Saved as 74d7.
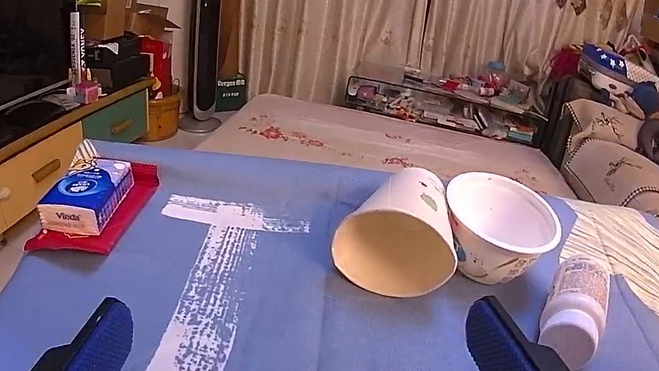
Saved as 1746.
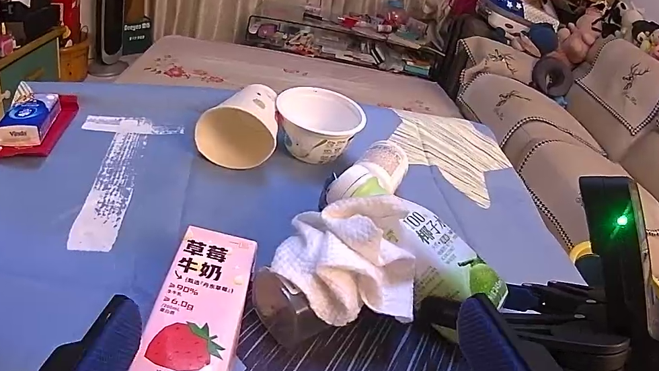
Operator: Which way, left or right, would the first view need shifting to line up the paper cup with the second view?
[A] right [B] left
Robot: B
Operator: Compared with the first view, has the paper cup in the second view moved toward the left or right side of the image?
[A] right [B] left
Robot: B
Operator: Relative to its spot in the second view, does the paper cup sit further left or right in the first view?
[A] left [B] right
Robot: B
